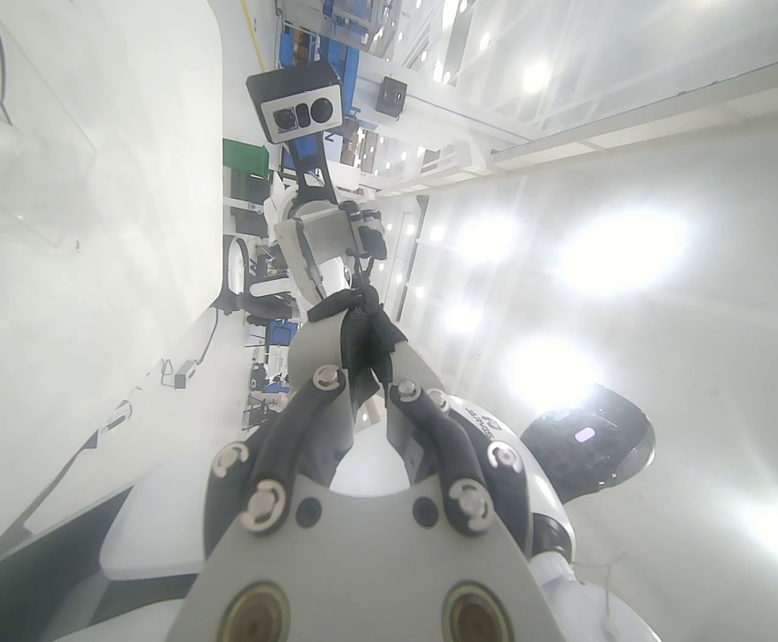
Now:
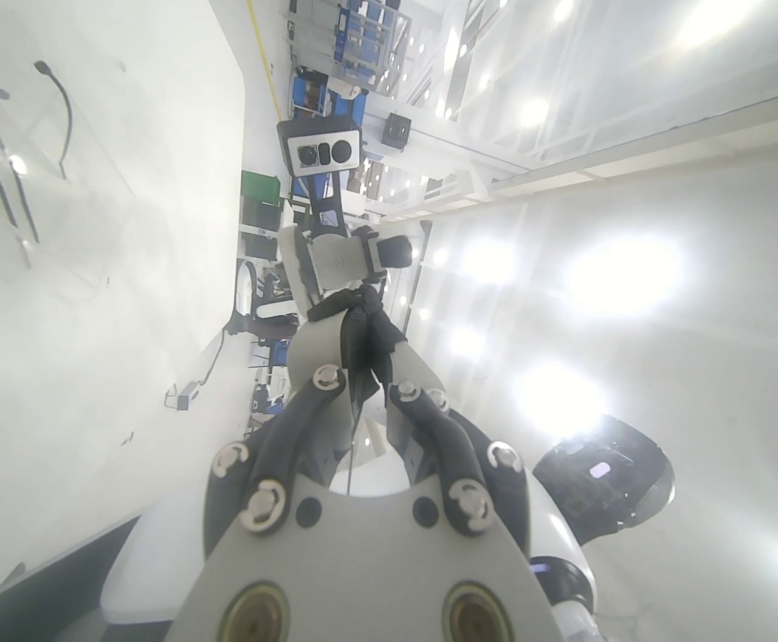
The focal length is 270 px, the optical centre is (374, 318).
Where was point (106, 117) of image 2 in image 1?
[54, 56]
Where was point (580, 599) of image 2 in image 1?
[559, 550]
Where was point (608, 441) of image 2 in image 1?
[594, 408]
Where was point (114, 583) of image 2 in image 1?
[110, 544]
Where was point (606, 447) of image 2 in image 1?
[592, 413]
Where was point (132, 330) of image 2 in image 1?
[110, 299]
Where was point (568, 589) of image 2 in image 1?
[548, 541]
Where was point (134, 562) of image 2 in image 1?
[128, 524]
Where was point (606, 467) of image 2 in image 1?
[591, 432]
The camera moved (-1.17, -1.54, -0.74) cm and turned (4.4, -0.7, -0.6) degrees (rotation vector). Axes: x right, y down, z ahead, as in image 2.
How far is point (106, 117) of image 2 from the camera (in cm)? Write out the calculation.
In image 1: (54, 56)
Lens distortion: small
With the camera's turn undone = (54, 56) rotated by (-4.4, 0.7, 0.6) degrees = (85, 94)
Disparity in y = 94 − 117 = -23 px
Pixels from centre = 94 − 318 = -224 px
Depth = (focal length × move down − pixels from centre × move ahead) / disparity = (270 × (-1.54) − (-224) × (-0.74)) / (-23) = (-415.8 − 165.76) / (-23) = -581.56 / (-23) = 25.3 cm
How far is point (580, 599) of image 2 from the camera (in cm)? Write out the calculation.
In image 1: (559, 550)
Lens distortion: small
With the camera's turn undone = (559, 550) rotated by (-4.4, 0.7, 0.6) degrees = (575, 593)
Disparity in y = 593 − 599 = -6 px, too small to triangulate
Estimated depth ≈ 35.4 cm
